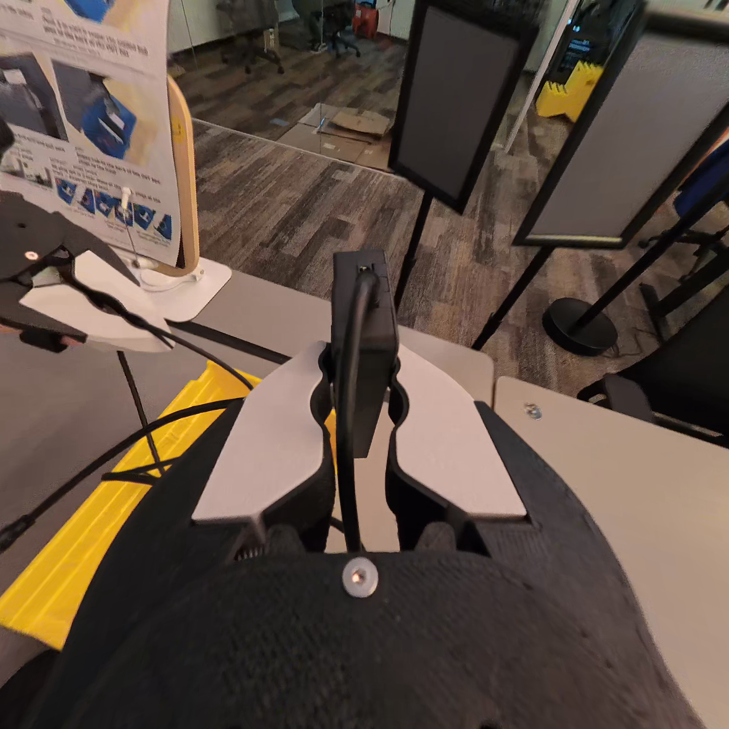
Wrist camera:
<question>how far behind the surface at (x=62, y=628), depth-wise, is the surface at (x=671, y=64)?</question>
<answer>About 117 mm.</answer>
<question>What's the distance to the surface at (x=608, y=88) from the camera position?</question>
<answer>Looks like 411 mm.</answer>
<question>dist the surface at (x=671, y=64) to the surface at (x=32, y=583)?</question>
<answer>approx 913 mm</answer>
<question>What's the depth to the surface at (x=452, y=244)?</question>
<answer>Looks like 2068 mm.</answer>
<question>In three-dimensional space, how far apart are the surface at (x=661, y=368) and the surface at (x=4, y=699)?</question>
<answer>Close to 1222 mm.</answer>
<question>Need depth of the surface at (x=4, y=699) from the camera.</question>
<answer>That's 273 mm.</answer>
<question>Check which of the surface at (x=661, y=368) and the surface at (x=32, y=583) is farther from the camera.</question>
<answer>The surface at (x=661, y=368), it's more distant.</answer>
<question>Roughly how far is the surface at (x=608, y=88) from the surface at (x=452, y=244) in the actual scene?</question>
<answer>About 1736 mm.</answer>
